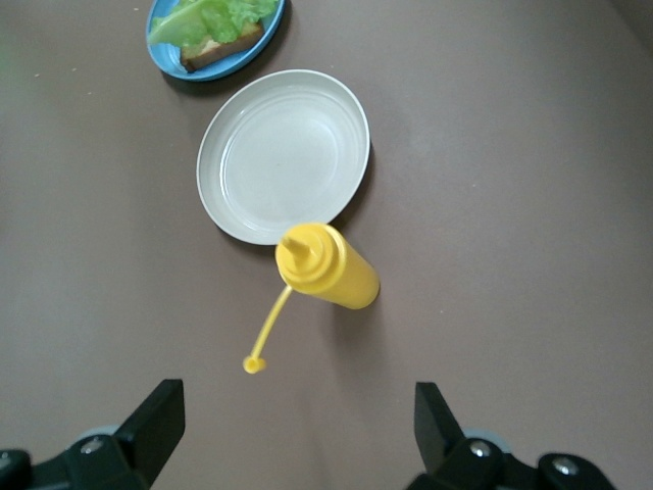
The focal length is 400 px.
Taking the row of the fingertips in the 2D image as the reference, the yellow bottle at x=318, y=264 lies above it.
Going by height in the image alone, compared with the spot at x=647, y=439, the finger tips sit higher.
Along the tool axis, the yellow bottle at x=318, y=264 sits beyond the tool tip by 82 millimetres.
